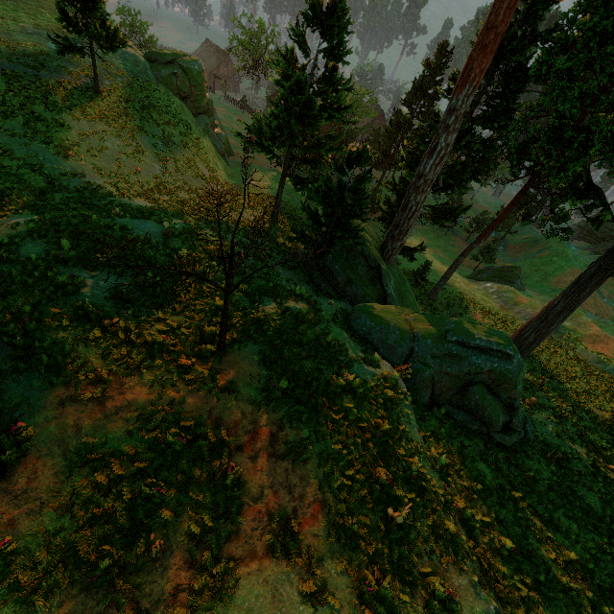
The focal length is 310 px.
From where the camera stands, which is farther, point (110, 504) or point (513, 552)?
point (513, 552)

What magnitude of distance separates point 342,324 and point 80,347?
9854mm

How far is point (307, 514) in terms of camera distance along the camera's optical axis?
6.72 m

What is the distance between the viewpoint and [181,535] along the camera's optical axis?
5695 millimetres

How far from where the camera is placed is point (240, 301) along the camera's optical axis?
11703 millimetres

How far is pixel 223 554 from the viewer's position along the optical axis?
5.72 metres

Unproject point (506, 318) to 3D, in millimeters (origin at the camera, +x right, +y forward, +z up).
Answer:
(21520, 33188, -1193)

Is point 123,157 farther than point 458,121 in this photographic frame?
Yes

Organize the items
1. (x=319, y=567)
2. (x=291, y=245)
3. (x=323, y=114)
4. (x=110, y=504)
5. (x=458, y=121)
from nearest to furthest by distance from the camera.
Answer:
(x=110, y=504) < (x=319, y=567) < (x=458, y=121) < (x=323, y=114) < (x=291, y=245)

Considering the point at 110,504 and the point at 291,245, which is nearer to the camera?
the point at 110,504

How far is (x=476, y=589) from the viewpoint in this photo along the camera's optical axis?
275 inches

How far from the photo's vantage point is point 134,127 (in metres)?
25.7

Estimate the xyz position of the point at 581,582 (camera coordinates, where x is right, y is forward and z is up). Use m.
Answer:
(8.10, 9.05, -8.13)

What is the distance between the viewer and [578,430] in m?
18.2

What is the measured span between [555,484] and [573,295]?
16.2 m

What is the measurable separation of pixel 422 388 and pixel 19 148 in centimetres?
2534

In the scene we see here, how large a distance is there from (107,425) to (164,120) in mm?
32040

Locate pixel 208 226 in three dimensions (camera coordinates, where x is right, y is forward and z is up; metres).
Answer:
(-5.89, 18.39, 4.80)

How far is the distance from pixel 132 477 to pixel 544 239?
6884 cm

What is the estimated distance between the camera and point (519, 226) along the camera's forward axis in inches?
2486

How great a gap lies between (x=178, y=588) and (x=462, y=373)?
1261cm

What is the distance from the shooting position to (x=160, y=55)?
101 ft

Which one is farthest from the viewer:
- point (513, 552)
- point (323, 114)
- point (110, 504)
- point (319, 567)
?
point (323, 114)
